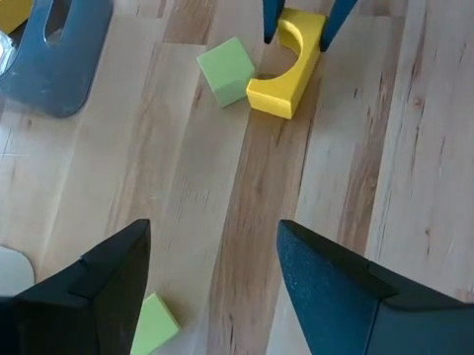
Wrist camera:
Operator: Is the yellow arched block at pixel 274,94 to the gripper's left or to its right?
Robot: Relative to the end effector, the yellow arched block at pixel 274,94 falls on the right.
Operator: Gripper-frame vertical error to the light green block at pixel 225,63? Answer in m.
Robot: In the gripper's own frame, the vertical correction needed to align with the light green block at pixel 225,63 is 0.056 meters up.
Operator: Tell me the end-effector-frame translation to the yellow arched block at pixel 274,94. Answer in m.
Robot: Measured from the fingertips in the gripper frame, the yellow arched block at pixel 274,94 lies 0.041 meters to the right, 0.038 meters up and 0.107 meters forward.
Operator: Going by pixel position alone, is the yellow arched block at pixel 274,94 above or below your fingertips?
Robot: The yellow arched block at pixel 274,94 appears above the fingertips in the picture.
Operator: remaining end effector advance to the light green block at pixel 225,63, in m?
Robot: The along-axis distance from the fingertips to the light green block at pixel 225,63 works out to 0.127 meters.
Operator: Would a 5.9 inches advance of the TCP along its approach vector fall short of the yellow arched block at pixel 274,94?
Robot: No.
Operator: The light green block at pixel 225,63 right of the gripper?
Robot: Yes.
